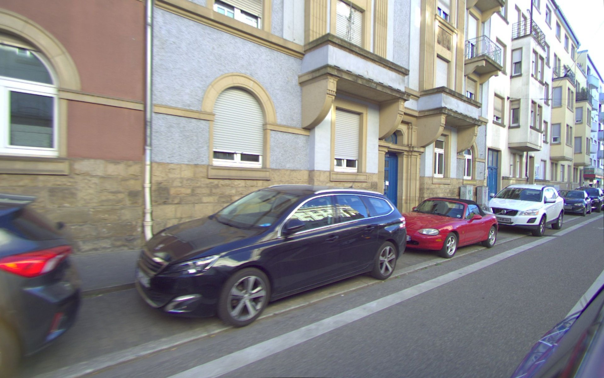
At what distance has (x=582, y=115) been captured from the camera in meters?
34.3

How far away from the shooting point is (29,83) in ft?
17.6

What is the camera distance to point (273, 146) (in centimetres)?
840

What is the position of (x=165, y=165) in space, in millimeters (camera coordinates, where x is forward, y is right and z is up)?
(6626, -2801, 396)

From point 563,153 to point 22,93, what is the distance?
35400 millimetres

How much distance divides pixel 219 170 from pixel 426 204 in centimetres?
545

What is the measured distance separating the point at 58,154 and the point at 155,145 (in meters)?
1.62

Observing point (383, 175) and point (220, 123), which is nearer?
point (220, 123)

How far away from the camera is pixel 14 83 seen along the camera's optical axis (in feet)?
17.2

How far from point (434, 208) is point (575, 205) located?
14.6 metres

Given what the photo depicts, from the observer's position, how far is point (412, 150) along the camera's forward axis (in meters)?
12.8

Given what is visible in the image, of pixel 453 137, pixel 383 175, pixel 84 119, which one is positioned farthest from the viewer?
pixel 453 137

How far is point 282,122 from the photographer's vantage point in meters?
8.57

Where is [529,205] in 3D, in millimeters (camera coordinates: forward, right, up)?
(10308, 7642, -652)

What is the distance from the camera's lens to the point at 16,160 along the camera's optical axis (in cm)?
511

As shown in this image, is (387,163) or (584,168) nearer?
(387,163)

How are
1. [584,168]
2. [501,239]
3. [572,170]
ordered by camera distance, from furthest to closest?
[584,168]
[572,170]
[501,239]

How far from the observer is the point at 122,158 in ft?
20.0

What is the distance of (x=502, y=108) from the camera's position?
64.8 ft

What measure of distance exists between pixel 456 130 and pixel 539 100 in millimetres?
10789

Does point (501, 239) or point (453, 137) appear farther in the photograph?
point (453, 137)

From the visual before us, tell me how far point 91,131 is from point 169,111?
148cm

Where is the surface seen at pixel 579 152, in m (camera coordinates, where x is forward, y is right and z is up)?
(34.39, 30.97, 3.49)
